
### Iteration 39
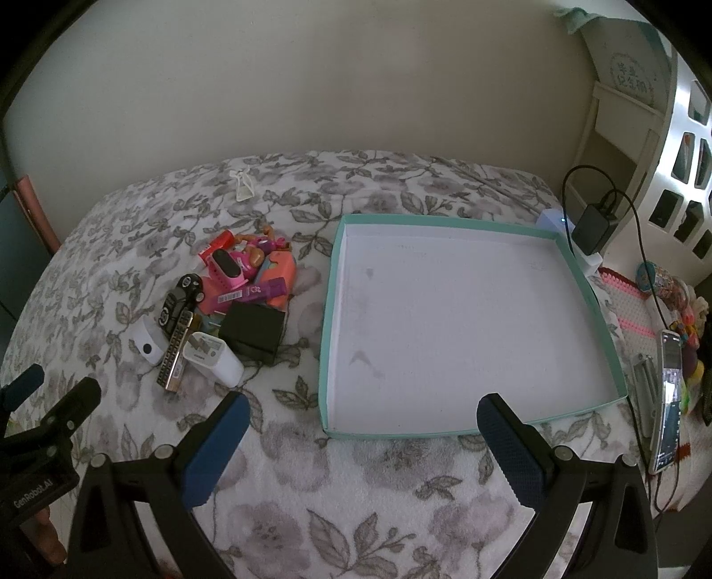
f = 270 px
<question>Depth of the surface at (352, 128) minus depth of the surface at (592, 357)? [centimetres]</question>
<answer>25.5</answer>
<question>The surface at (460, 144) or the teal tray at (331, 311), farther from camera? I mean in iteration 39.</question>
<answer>surface at (460, 144)</answer>

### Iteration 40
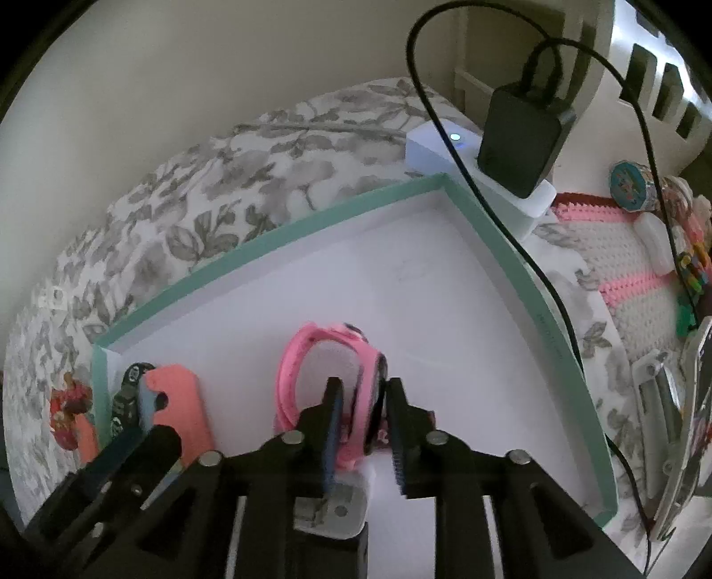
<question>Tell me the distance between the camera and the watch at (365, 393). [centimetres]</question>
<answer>11.1</answer>
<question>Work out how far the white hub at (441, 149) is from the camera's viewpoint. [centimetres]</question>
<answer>16.4</answer>
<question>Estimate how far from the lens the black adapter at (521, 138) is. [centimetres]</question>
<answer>10.7</answer>
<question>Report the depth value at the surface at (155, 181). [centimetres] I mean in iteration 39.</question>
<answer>50.4</answer>
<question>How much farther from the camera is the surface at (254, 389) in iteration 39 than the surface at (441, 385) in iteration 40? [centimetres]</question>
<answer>8.6</answer>
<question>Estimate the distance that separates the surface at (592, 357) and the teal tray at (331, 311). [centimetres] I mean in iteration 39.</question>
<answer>28.4</answer>
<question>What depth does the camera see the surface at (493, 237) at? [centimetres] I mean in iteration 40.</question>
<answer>13.7</answer>
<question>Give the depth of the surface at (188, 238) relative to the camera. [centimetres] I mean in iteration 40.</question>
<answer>19.1</answer>
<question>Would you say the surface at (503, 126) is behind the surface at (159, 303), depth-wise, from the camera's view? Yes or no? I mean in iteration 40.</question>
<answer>No.</answer>
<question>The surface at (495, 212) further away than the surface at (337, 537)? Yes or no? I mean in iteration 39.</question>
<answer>Yes.</answer>
